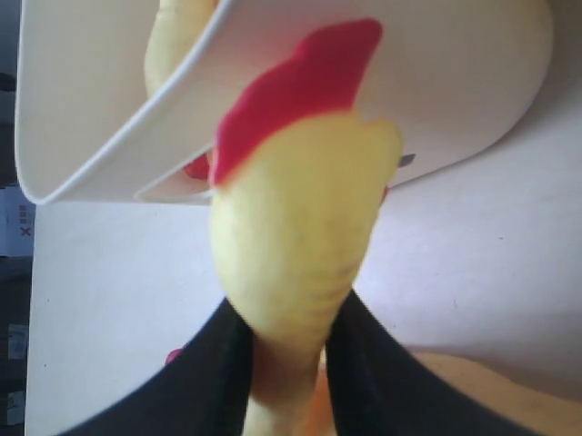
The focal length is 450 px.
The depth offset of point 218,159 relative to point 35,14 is -4.8 in.
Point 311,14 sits 3.2 in from the camera.
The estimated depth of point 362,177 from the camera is 3.5 in.
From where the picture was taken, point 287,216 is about 3.3 in away.
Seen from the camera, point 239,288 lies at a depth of 3.4 in.
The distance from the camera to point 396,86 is 4.7 in.
